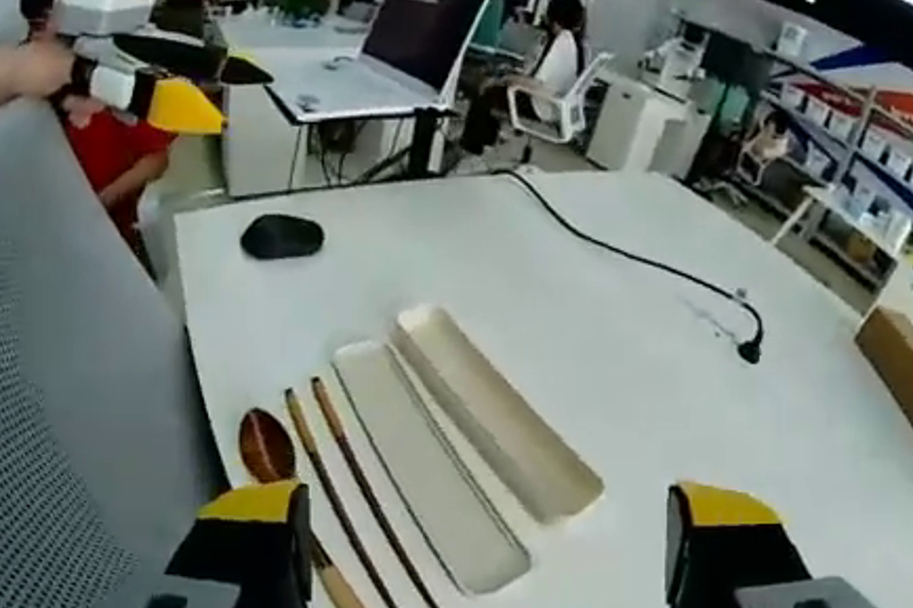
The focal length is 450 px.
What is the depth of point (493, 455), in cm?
34.0
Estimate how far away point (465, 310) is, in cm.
48.7
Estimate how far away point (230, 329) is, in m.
0.377
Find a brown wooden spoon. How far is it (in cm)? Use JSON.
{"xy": [266, 442], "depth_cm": 28.4}
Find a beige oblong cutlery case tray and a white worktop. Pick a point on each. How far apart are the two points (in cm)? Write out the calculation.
Beige oblong cutlery case tray: pixel (493, 413), depth ≈ 37.2 cm
White worktop: pixel (667, 371), depth ≈ 48.1 cm
Difference across the image ≈ 20.9 cm
Depth difference = 48.1 − 37.2 = 10.9 cm
Straight-line distance = √(difference across the image² + depth difference²) = √(20.9² + 10.9²) = 23.6 cm
